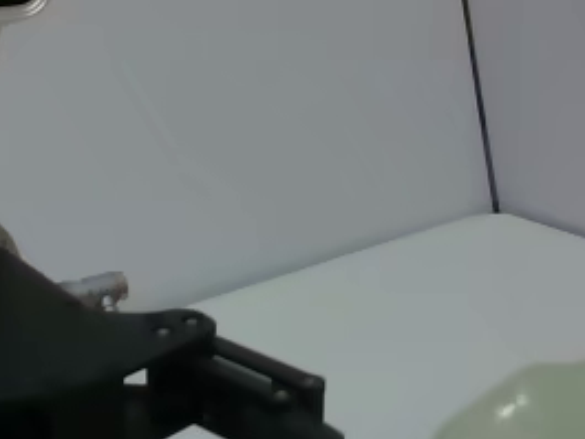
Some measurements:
Distance of point (530, 360) from the lens? [centimetres] 71.1
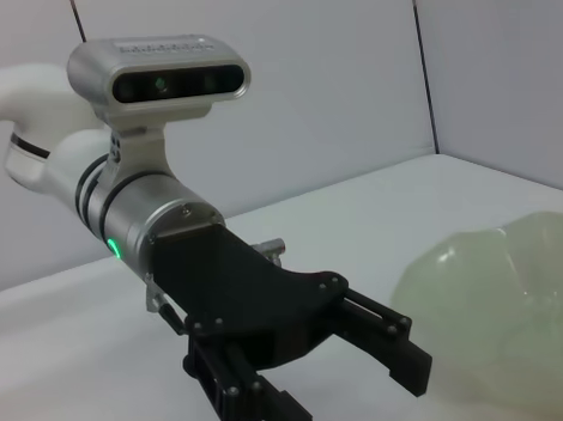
Distance of point (492, 407) from the lens? [centimetres] 44.7
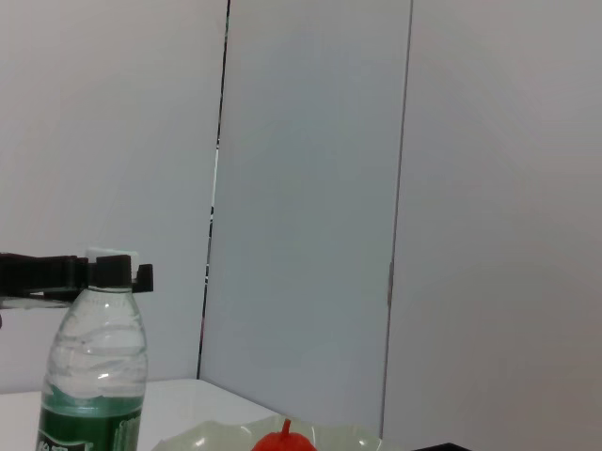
Distance of point (213, 272) from the lens? [centimetres] 92.1
